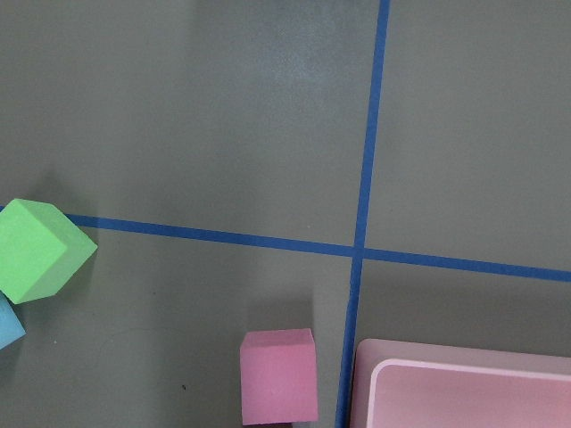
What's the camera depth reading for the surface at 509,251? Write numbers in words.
Forty centimetres
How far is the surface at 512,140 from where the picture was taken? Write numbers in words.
Forty centimetres
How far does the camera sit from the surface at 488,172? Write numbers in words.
Forty centimetres
